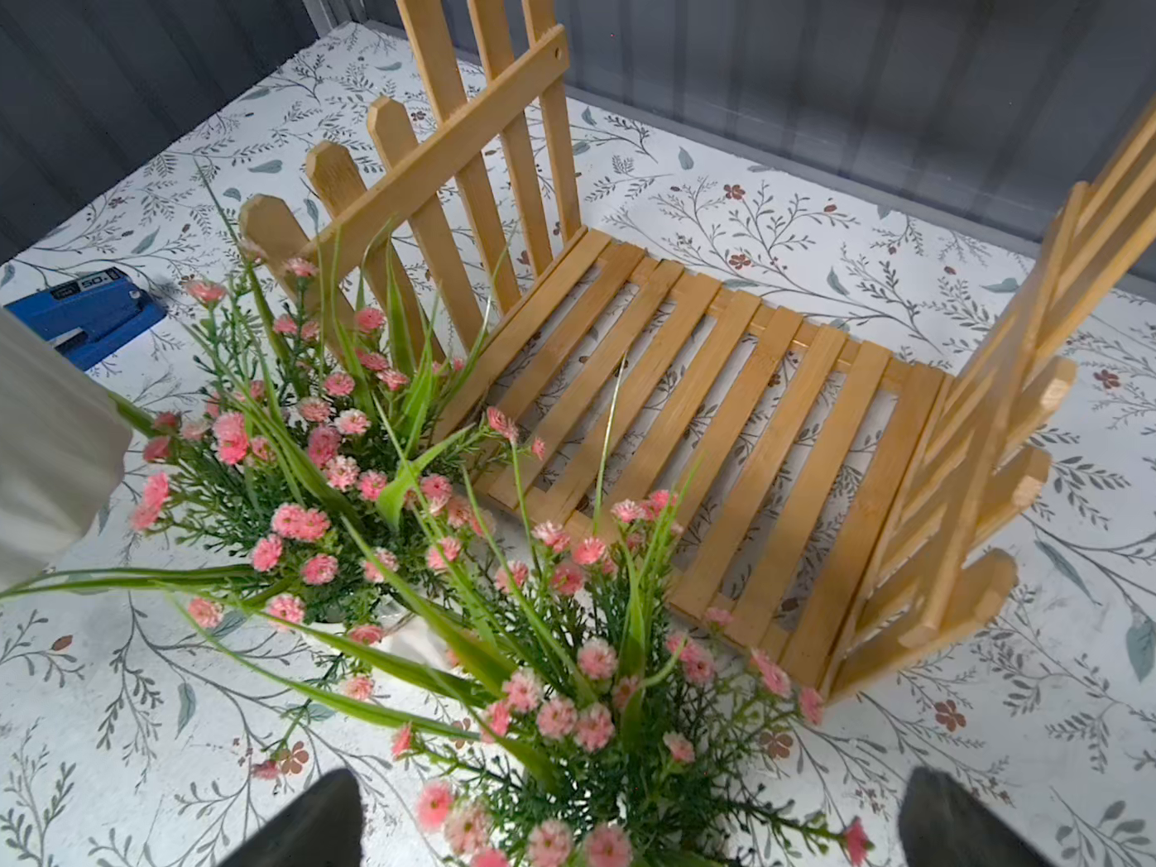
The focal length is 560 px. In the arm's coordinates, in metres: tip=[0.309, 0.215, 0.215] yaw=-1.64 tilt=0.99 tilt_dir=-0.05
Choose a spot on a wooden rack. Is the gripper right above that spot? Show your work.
Wooden rack: pixel (728, 430)
Spot straight below the gripper: (653, 819)
Error right in the image: about 0.044 m
Error up in the image: about 0.204 m
Image right, in the arm's axes = (cos(yaw), sin(yaw)) = (cos(-1.64), sin(-1.64)) = (-0.069, -0.998)
Image up, in the arm's axes = (-sin(yaw), cos(yaw)) = (0.998, -0.069)
Move = error right * image right + error up * image up = 0.044 * (-0.069, -0.998) + 0.204 * (0.998, -0.069) = (0.201, -0.058) m
Goal = tip + move = (0.309, 0.215) + (0.201, -0.058) = (0.510, 0.157) m
Length of the move = sqrt(0.201^2 + (-0.058)^2) = 0.209 m
Lined up (within 0.02 m)? 0.209 >= 0.02, so no
